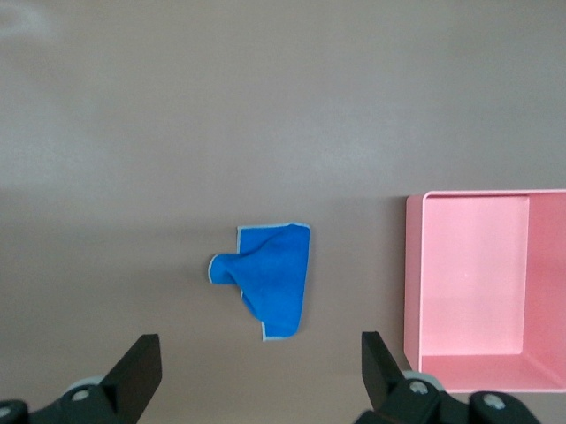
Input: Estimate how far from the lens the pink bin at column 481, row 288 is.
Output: 62.7 cm.
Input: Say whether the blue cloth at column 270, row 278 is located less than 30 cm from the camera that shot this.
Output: No.
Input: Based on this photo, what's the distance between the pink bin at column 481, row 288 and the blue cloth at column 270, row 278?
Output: 39.1 cm.
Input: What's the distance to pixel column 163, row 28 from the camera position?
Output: 60.0 cm.
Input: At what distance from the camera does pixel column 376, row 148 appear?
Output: 61.1 cm.
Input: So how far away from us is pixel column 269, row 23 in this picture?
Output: 59.6 cm.
